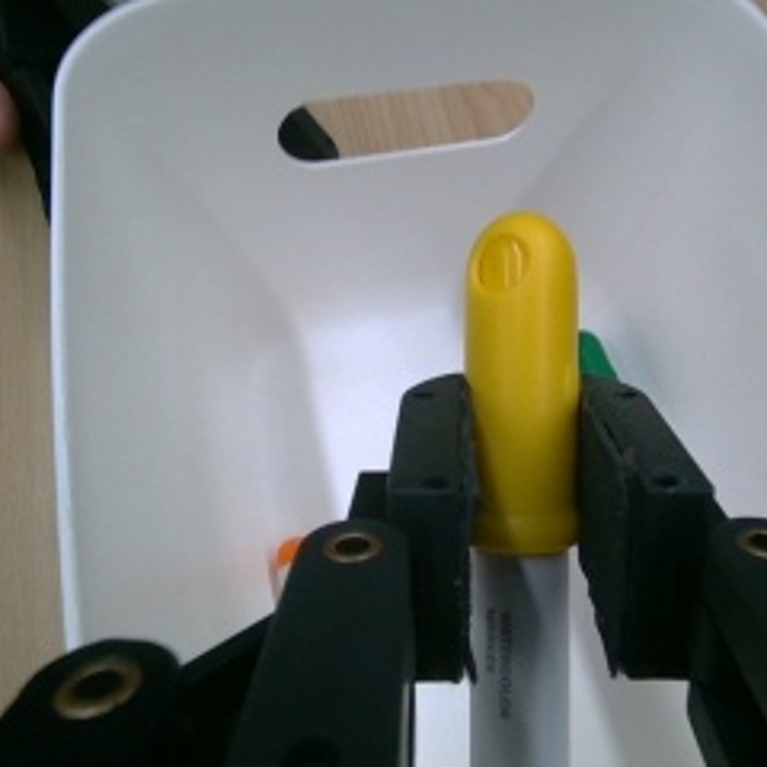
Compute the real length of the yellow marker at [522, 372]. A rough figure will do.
5 centimeters

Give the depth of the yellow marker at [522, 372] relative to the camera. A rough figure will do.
10 centimeters

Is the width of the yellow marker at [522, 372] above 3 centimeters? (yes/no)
no

